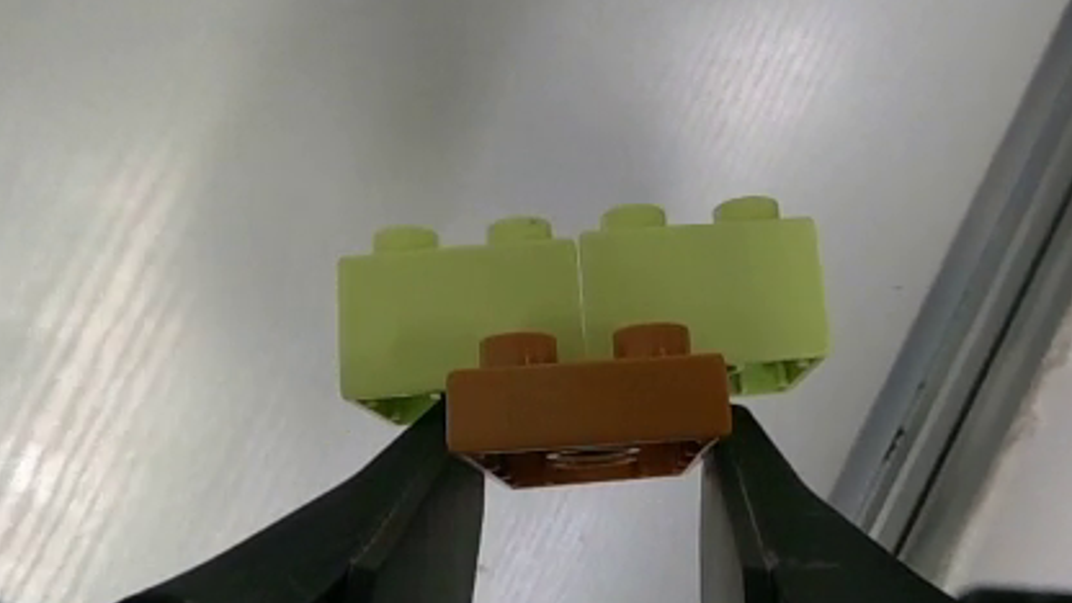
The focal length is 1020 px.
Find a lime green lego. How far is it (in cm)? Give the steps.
Position in the image: (421, 300)
Endpoints: (342, 330), (578, 311)
Size in the image = √((578 − 342)² + (330 − 311)²) = 237 px
Physical size ≈ 3.1 cm
Depth = focal length × physical size / size in the image = 1020 × 3.1 / 237 = 13.3 cm
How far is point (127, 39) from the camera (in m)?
0.210
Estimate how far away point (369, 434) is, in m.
0.241
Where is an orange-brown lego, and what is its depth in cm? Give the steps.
Position in the image: (534, 421)
Endpoints: (450, 414), (727, 397)
Size in the image = √((727 − 450)² + (414 − 397)²) = 278 px
Physical size ≈ 3.2 cm
Depth = focal length × physical size / size in the image = 1020 × 3.2 / 278 = 11.7 cm
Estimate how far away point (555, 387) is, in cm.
11.5
